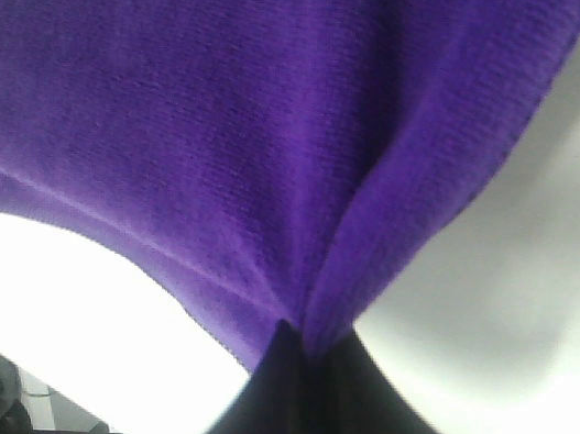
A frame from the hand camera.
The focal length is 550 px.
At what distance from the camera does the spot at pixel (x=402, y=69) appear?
12.1 centimetres.
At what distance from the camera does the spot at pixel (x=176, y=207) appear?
15.7 centimetres.
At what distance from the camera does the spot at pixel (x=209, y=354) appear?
21.8 centimetres.
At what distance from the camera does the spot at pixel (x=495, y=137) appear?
11.3 centimetres.
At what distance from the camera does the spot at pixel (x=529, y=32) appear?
10.6 centimetres.
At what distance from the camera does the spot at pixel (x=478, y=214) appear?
13.5 centimetres.
